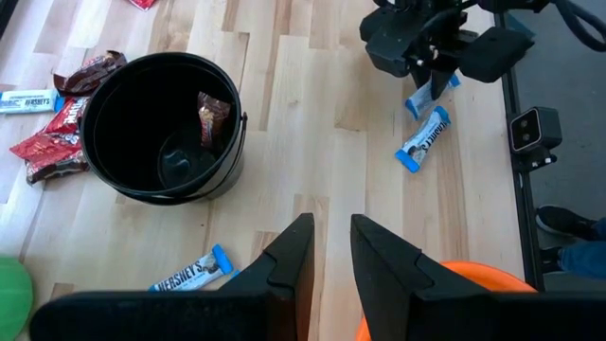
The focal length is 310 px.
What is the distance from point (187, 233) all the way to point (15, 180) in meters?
0.234

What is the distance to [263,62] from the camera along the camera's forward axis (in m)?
0.434

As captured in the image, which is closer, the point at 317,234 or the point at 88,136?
the point at 88,136

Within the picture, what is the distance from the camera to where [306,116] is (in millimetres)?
410

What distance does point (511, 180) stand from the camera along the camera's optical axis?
1.264ft

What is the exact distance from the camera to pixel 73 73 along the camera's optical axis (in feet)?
1.299

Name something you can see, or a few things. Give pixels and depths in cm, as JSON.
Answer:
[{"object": "brown candy", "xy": [213, 108], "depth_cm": 33.4}, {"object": "black cup", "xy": [162, 123], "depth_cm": 38.0}]

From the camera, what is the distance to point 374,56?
34.4 centimetres

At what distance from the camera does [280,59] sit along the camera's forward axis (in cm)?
43.6

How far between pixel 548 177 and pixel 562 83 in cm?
47.8

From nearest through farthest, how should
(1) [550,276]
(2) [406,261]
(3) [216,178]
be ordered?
(2) [406,261] < (3) [216,178] < (1) [550,276]

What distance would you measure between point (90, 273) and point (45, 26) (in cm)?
37.2

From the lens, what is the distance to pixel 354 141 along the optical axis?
1.311 feet

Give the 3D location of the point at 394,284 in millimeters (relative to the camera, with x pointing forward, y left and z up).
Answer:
(66, -19, -24)

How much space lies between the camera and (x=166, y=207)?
37.3 cm

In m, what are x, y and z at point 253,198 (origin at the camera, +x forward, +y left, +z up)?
(0.378, 0.064, -0.031)

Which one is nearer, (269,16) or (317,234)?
(317,234)

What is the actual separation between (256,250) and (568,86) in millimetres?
1683
